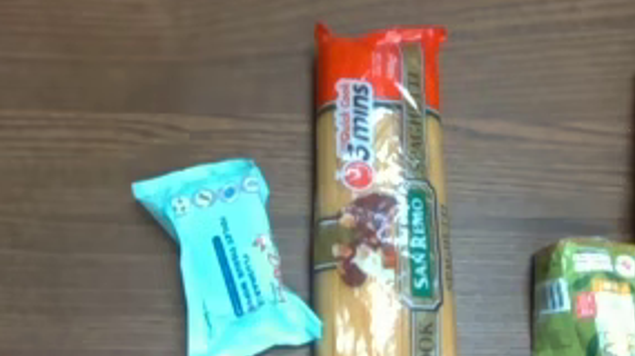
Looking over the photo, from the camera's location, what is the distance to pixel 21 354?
0.427 meters

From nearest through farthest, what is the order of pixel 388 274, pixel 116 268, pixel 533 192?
pixel 388 274 → pixel 116 268 → pixel 533 192

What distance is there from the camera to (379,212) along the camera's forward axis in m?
0.433

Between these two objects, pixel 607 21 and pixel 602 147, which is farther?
pixel 607 21

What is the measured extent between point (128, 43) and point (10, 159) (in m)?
0.110

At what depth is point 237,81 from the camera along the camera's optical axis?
1.647ft

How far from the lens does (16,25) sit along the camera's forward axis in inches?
20.04

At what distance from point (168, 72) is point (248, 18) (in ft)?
0.229

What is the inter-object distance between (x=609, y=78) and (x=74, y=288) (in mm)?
393

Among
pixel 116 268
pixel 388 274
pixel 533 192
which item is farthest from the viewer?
pixel 533 192

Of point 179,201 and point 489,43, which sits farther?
point 489,43

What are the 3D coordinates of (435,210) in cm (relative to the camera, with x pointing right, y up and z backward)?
(7.3, -2.0, -44.2)

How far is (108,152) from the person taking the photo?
476 millimetres

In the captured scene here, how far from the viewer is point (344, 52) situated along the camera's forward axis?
47.2cm

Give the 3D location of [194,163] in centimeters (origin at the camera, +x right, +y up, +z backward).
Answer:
(-7.9, 1.0, -47.7)

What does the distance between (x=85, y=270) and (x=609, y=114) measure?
36.9 centimetres

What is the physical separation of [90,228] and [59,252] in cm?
2.3

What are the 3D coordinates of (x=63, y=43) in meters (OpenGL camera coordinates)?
(-0.173, 0.092, -0.506)

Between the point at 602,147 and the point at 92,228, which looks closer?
the point at 92,228

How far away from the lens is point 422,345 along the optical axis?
409 millimetres

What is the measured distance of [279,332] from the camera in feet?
1.358

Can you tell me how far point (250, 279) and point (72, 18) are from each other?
0.236m

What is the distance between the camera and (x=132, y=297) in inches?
17.41
